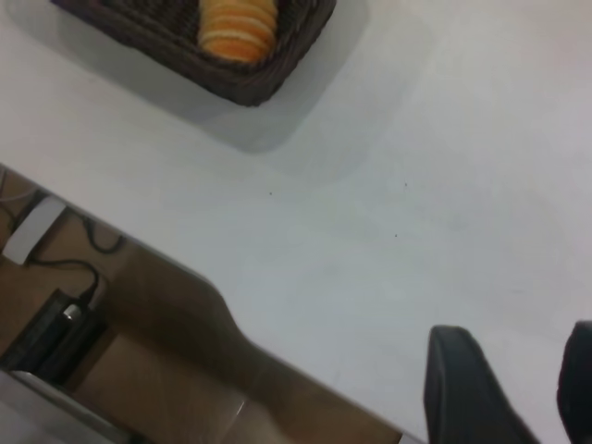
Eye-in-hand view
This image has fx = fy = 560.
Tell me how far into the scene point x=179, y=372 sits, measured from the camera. Maybe 121.1 cm.
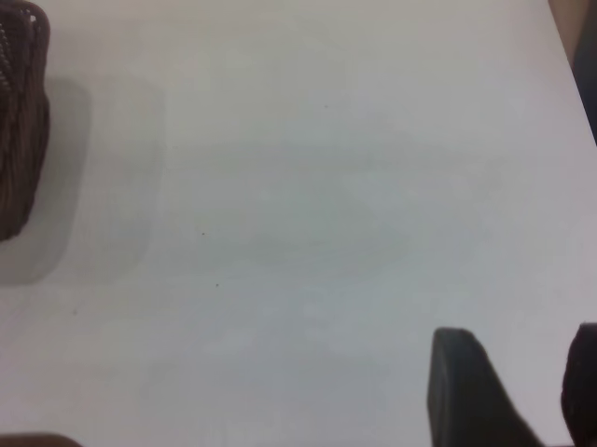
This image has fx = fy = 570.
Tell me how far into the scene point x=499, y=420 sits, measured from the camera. Maybe 8.9 cm.
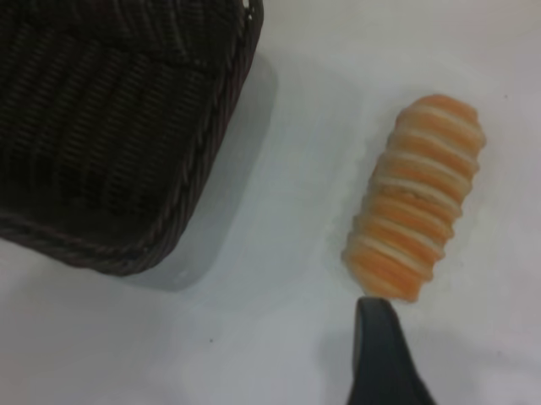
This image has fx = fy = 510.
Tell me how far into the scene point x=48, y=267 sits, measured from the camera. Maybe 37.5 cm.
